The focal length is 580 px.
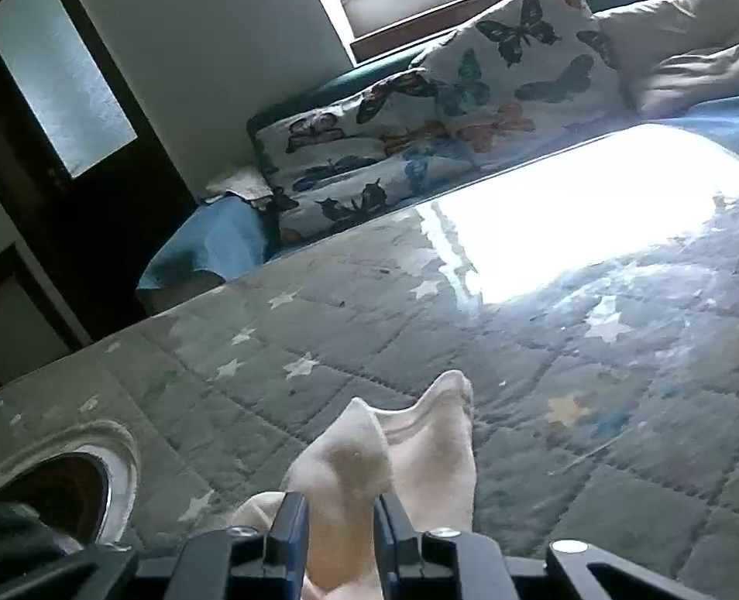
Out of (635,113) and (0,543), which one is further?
(635,113)

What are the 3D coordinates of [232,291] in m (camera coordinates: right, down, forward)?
(-0.139, -0.010, 0.572)

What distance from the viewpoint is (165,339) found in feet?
1.781

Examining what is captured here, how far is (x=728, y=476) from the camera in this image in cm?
17.5

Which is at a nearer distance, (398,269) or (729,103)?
(398,269)

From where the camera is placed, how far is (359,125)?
1.730 m

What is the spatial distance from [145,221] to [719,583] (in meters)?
2.608

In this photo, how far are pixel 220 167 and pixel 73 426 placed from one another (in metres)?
1.761

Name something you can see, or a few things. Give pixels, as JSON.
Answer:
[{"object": "cream garment", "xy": [393, 459]}]

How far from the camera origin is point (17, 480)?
0.433 m

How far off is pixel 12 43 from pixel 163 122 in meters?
1.080

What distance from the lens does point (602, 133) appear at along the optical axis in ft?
4.850

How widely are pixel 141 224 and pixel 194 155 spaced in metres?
0.567

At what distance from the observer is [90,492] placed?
357 millimetres

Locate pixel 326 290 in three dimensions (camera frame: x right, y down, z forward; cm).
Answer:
(-3.5, -0.8, 46.8)

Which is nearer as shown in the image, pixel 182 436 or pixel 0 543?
pixel 0 543

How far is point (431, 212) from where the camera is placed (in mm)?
515

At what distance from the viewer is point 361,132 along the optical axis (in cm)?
172.9
